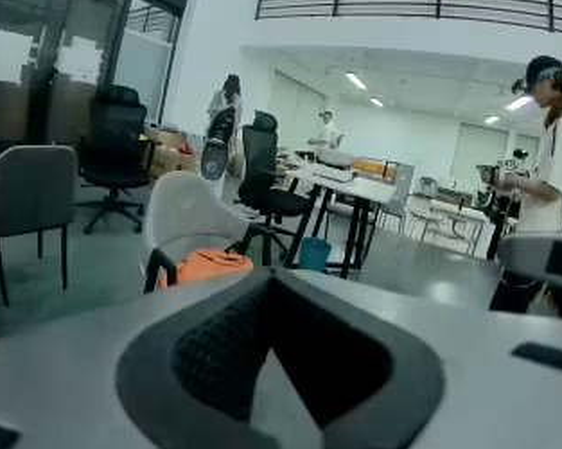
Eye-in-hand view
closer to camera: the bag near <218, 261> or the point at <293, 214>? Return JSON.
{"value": "bag near <218, 261>"}
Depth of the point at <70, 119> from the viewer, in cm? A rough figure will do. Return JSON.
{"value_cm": 259}
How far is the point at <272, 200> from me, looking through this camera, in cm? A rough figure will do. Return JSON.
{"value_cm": 221}
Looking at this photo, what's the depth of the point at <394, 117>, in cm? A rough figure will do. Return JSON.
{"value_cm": 546}
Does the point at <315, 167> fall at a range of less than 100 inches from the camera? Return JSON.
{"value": true}
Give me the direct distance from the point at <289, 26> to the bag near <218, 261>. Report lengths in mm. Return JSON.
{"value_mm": 4039}
